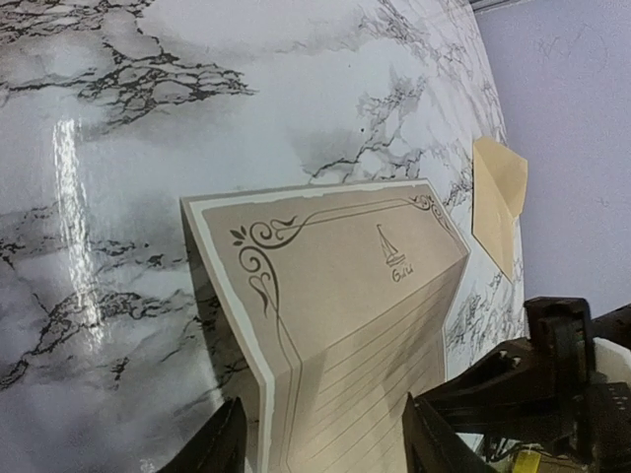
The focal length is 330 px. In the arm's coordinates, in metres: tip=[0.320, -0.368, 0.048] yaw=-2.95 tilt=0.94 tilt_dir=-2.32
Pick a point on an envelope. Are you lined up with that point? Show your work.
Envelope: pixel (500, 171)
Going straight down, the gripper lands at: (286, 401)
Gap right in the image ~ 0.371 m
Gap up in the image ~ 0.161 m
Image right, in the arm's axes = (cos(yaw), sin(yaw)) = (cos(-2.95), sin(-2.95)) = (-0.982, -0.190)
Image up, in the arm's axes = (-sin(yaw), cos(yaw)) = (0.190, -0.982)
Move = gap right * image right + gap up * image up = 0.371 * (-0.982, -0.190) + 0.161 * (0.190, -0.982) = (-0.334, -0.229) m
Target = tip + move = (0.320, -0.368) + (-0.334, -0.229) = (-0.014, -0.597) m
Length of the move = sqrt((-0.334)**2 + (-0.229)**2) = 0.405 m
Lined up (within 0.02 m)? 0.405 >= 0.02, so no
